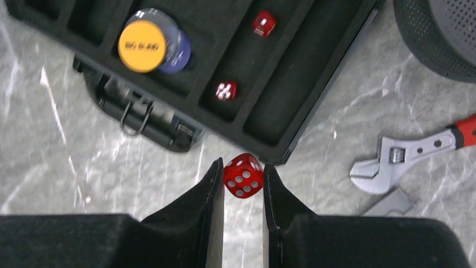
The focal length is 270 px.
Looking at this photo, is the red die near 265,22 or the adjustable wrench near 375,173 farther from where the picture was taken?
The adjustable wrench.
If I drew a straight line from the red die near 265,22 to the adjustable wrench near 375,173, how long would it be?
0.208 m.
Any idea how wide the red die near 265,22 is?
0.019 m.
